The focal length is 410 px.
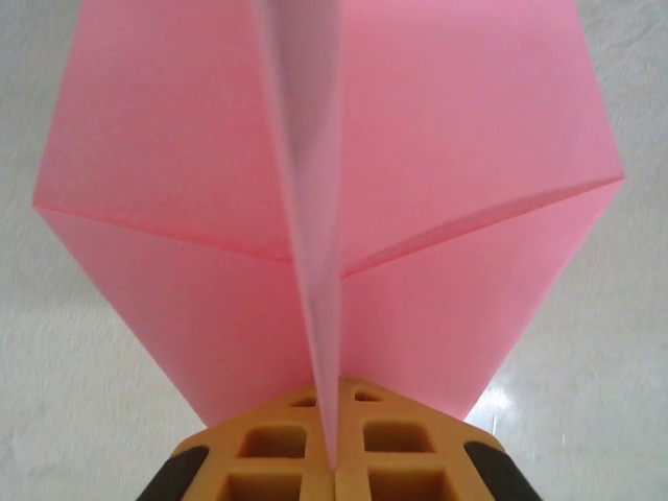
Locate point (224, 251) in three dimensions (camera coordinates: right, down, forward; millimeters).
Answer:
(-25, 1, 96)

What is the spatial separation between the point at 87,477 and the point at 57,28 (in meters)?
0.14

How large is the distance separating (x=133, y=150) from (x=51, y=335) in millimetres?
67

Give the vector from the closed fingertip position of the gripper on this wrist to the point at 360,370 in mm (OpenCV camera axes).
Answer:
(7, -5, 4)

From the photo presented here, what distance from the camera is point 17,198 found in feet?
0.39

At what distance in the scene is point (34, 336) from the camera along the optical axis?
0.408 ft

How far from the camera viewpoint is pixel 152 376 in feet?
0.42

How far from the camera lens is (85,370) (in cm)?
12.7

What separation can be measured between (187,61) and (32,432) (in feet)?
0.41

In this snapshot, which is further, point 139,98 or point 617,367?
point 617,367

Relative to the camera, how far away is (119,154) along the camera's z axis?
0.333 ft

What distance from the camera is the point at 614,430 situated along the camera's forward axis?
0.15m

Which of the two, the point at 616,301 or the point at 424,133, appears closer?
the point at 424,133

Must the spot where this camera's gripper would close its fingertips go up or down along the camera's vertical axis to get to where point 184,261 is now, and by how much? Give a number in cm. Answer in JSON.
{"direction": "up", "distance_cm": 3.1}

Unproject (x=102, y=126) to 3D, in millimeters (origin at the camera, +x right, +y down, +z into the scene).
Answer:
(-58, -31, 103)

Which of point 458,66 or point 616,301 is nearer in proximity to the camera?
point 458,66

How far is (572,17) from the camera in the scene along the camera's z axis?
0.393 ft

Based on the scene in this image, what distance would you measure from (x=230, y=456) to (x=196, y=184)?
6.5 cm

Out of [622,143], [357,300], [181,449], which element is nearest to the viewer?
[181,449]

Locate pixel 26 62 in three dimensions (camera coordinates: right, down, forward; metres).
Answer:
(-0.084, -0.051, 0.112)

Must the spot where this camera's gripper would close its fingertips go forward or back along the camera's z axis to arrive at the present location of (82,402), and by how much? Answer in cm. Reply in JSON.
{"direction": "forward", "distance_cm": 3.5}

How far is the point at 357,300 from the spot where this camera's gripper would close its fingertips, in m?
0.02

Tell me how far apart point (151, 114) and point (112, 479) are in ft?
0.39

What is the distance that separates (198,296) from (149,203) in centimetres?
2.6

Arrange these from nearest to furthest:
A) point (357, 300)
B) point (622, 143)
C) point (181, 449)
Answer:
point (181, 449), point (357, 300), point (622, 143)

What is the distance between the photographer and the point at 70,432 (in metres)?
0.13

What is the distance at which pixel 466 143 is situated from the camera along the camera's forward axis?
108 millimetres
